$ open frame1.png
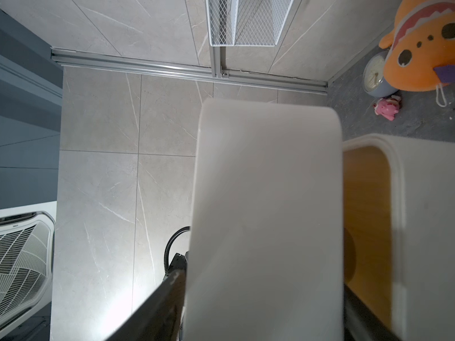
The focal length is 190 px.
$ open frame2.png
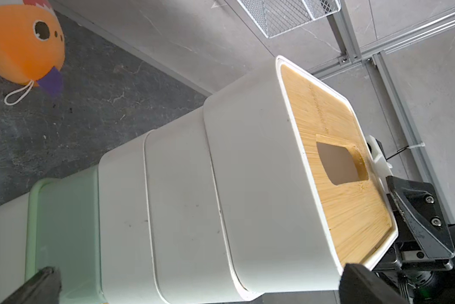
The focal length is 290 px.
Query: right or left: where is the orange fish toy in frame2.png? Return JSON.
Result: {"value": "left"}
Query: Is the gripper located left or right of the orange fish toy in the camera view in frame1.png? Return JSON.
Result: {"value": "left"}
